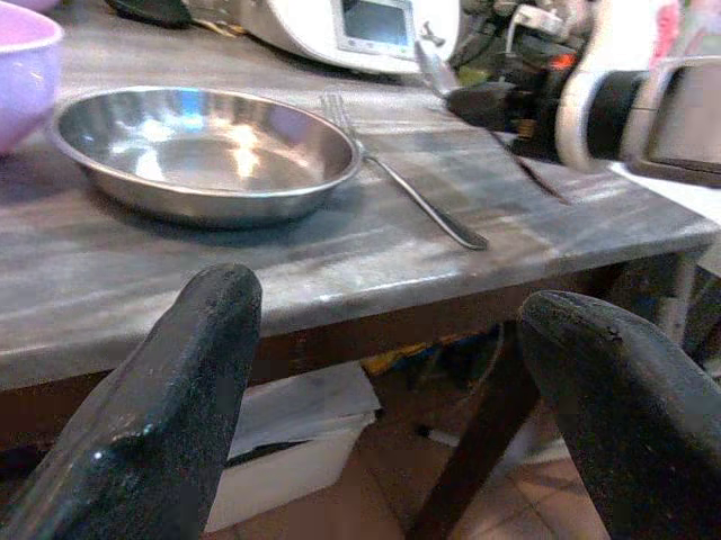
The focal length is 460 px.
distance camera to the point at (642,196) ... 415 millimeters
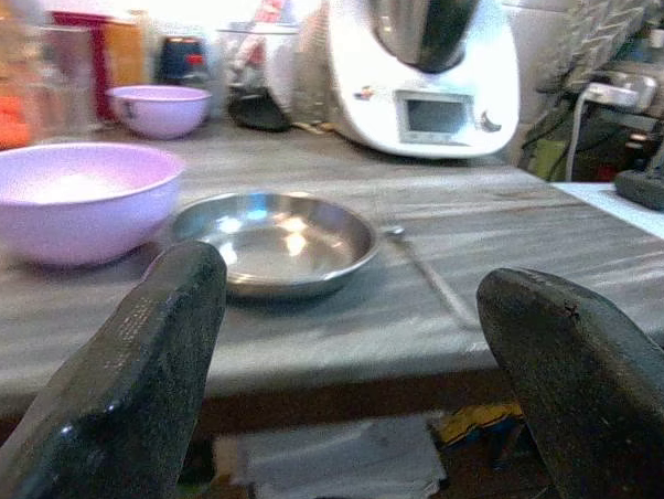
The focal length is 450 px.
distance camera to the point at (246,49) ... 753 millimeters
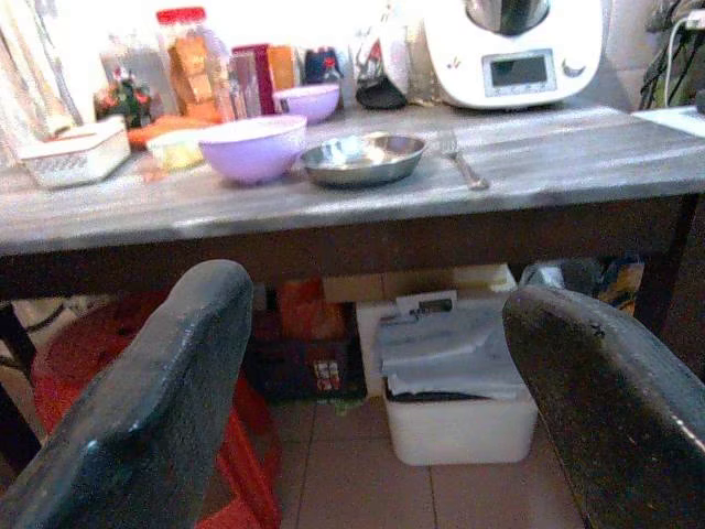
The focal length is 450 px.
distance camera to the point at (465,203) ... 435 millimeters
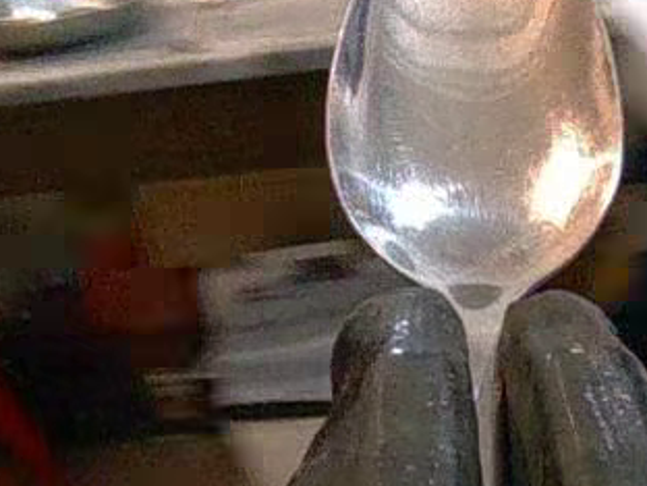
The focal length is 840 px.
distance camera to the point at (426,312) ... 92 millimeters
